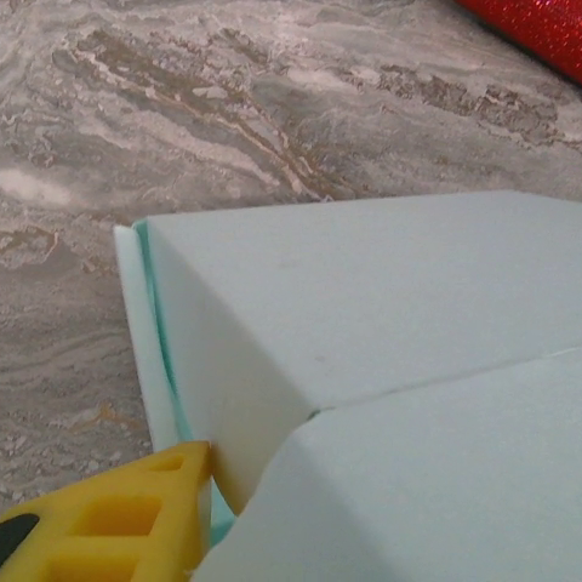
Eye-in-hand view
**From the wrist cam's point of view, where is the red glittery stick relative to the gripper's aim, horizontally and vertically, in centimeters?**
To line the gripper up with the red glittery stick, it should move 19.8 centimeters to the right and 8.9 centimeters up.

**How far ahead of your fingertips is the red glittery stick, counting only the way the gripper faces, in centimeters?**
The red glittery stick lies ahead of the gripper tips, along the gripper axis, by 25.7 centimeters.

